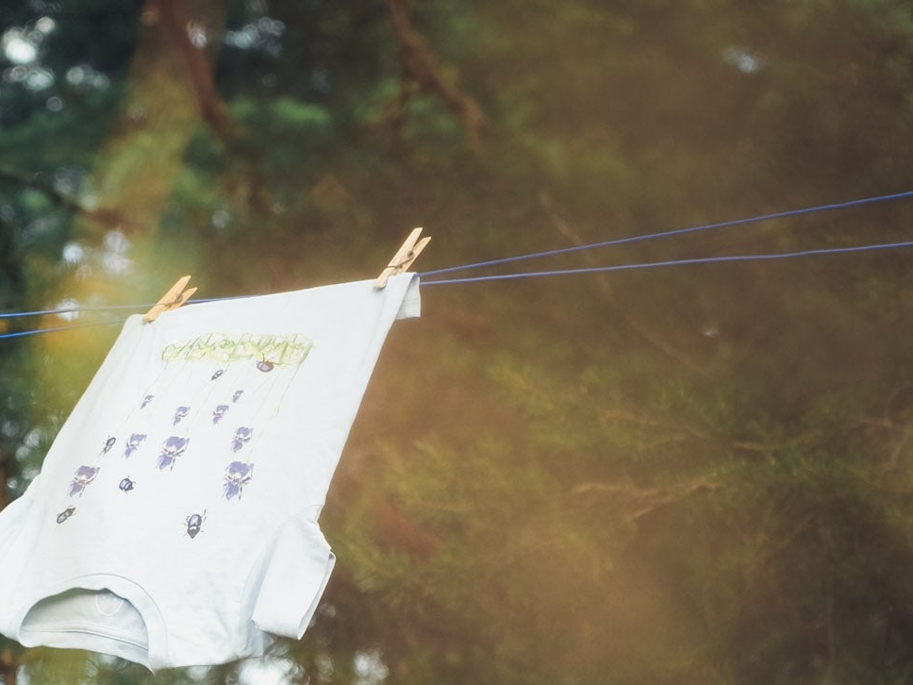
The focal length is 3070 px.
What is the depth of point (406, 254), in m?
5.445
